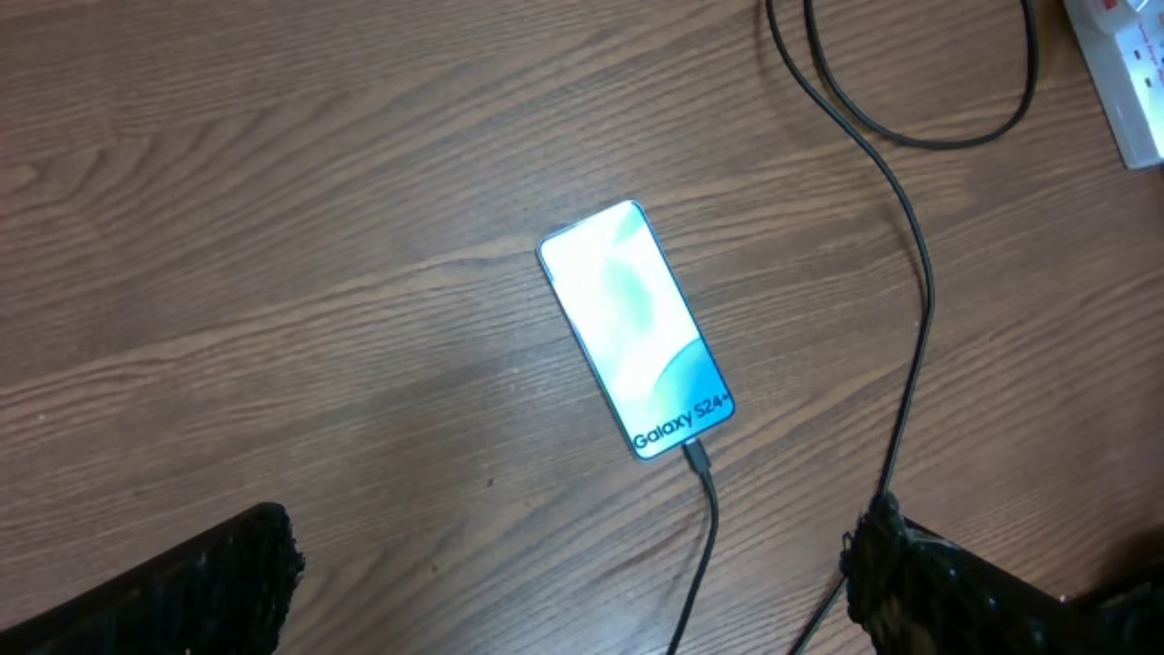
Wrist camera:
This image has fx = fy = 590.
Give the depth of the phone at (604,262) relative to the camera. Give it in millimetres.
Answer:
approx. 385 millimeters
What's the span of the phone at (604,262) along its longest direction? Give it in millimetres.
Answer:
approx. 158 millimeters
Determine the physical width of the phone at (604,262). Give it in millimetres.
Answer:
approx. 73 millimeters
